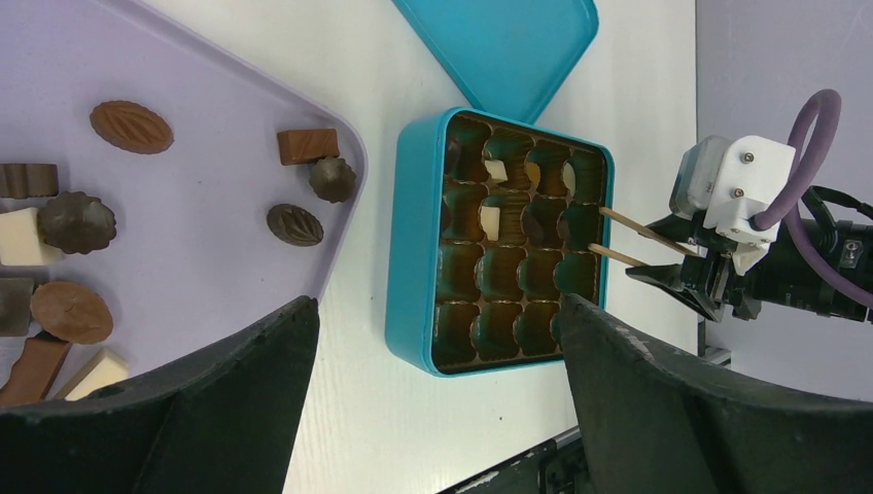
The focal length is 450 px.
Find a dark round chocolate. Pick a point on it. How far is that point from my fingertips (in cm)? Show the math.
Where the fingertips would meet: pixel (437, 304), depth ≈ 14.9 cm
Dark round chocolate: pixel (295, 226), depth ≈ 27.4 cm
Forward = object depth − fingertip depth = 27.4 − 14.9 = 12.5 cm
Right of the fingertips ≈ -8.9 cm
Down from the fingertips ≈ -3.2 cm
Straight-line distance = √(forward² + right² + down²) = √(12.5² + (-8.9)² + (-3.2)²) = 15.7 cm
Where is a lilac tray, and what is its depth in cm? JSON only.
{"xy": [195, 272], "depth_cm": 25.8}
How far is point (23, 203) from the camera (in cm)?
20.7
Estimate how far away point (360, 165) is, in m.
0.312
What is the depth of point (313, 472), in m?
0.306
